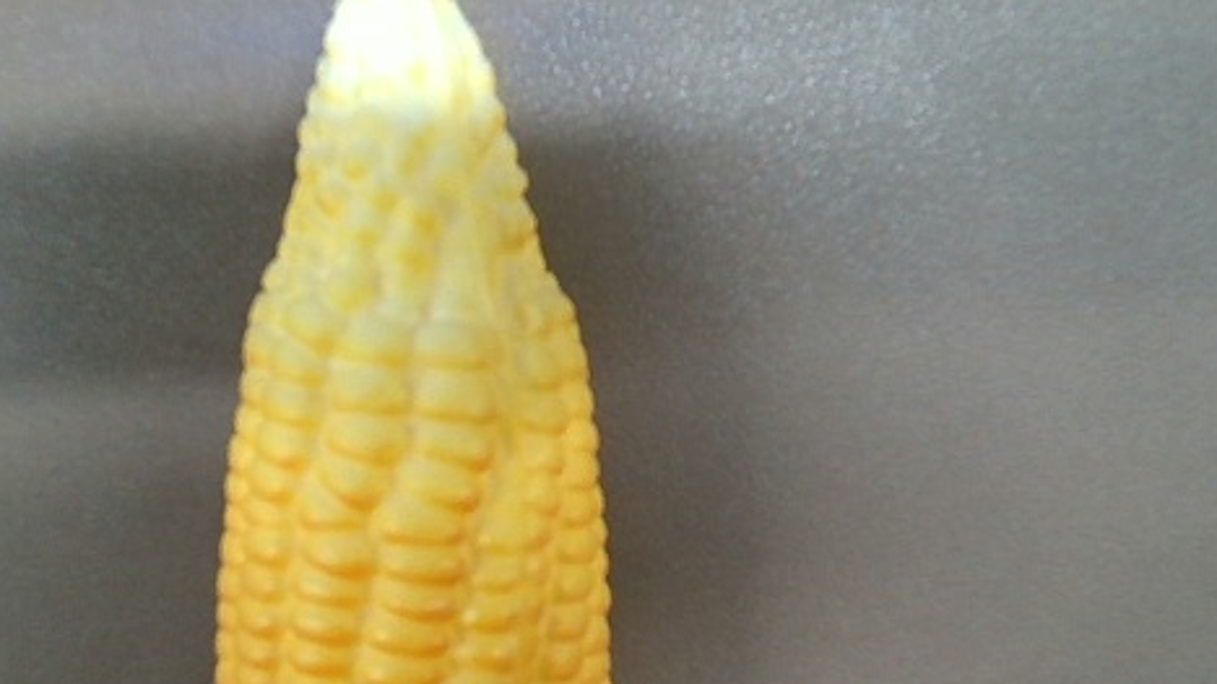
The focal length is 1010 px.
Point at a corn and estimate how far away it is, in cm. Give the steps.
Location: (414, 576)
Edges: (224, 527), (604, 527)
Apparent size = 604 - 224 = 380 px
True size ≈ 4.1 cm
Distance from the camera = focal length · true size / apparent size = 1010 · 4.1 / 380 = 10.9 cm
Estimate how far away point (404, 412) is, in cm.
9.7
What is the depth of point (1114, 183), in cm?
12.5
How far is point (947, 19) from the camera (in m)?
0.119
